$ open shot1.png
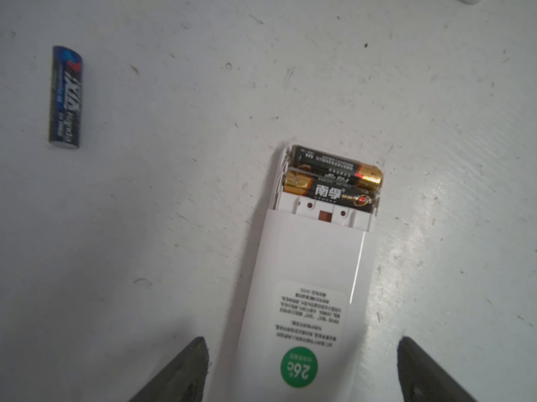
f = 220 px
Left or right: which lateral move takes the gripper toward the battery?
left
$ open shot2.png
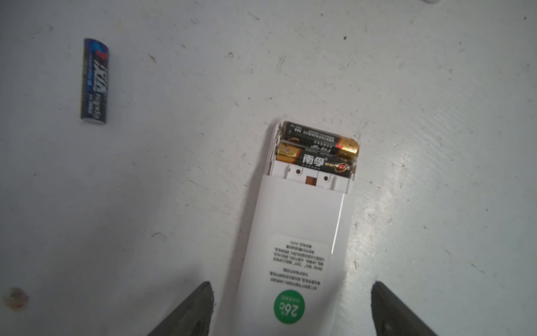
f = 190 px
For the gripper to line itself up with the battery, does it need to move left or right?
left
